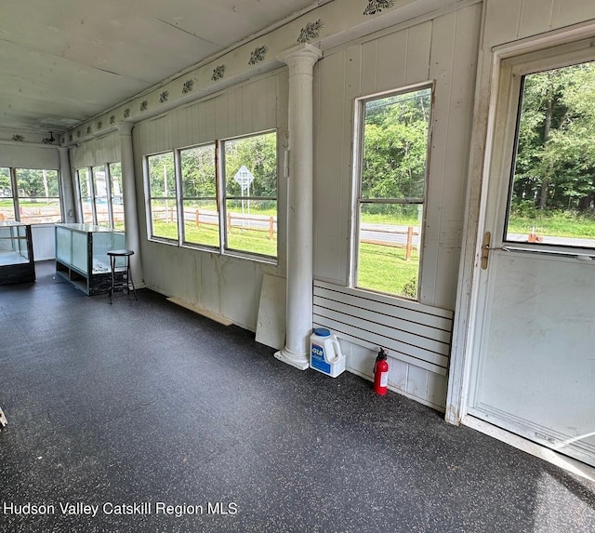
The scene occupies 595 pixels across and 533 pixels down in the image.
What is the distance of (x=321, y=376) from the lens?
8.92 feet

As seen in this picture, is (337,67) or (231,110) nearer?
(337,67)

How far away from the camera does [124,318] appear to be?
400cm

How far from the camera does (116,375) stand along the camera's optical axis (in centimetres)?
272

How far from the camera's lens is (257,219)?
11.4 feet

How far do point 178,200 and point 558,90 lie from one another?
3.92 metres

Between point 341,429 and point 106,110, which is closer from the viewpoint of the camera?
point 341,429

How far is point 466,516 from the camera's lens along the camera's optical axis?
1527 mm

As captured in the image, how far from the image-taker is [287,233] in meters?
2.84

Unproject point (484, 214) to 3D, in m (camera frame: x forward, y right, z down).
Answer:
(1.97, 1.08, -0.30)

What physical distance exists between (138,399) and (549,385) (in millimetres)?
2590

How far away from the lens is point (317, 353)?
277cm

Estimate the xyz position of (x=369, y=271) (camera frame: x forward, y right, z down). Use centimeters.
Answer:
(259, 55, 4)

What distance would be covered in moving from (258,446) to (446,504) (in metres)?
0.99

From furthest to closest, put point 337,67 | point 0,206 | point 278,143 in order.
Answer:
point 0,206
point 278,143
point 337,67

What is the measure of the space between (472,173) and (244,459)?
203 centimetres

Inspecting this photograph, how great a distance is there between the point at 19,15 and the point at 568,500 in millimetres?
4480

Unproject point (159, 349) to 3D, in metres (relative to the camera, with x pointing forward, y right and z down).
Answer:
(3.21, -1.30, 0.78)

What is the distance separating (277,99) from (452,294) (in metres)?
2.16

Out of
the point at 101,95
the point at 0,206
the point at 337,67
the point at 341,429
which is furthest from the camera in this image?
the point at 0,206

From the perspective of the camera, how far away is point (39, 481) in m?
1.70

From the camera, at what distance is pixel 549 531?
146 cm

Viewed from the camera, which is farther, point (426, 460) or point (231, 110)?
point (231, 110)
